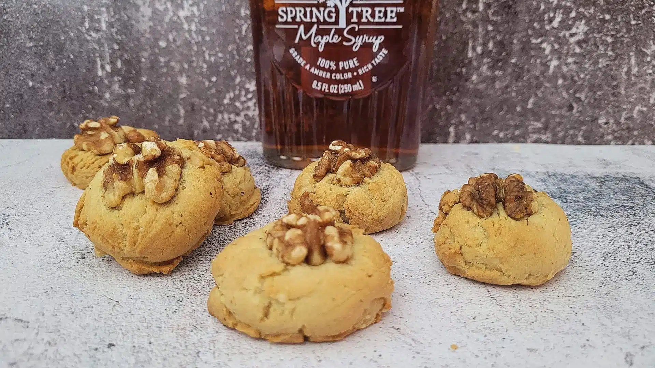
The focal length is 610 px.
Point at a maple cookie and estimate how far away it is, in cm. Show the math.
Position in the image: (302, 279)
Edges: (212, 290), (390, 272)
Size in the image = sqrt((390 - 212)^2 + (290 - 272)^2) = 179 px
Real size ≈ 5.1 cm
Depth = focal length * real size / size in the image = 610 * 5.1 / 179 = 17.4 cm
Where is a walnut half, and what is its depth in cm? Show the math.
Position in the image: (489, 198)
Edges: (439, 203), (533, 192)
Size in the image = sqrt((533 - 439)^2 + (203 - 192)^2) = 95 px
Real size ≈ 3.1 cm
Depth = focal length * real size / size in the image = 610 * 3.1 / 95 = 19.9 cm
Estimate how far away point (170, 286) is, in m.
0.199
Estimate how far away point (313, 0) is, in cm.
26.2
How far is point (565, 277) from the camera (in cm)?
20.3
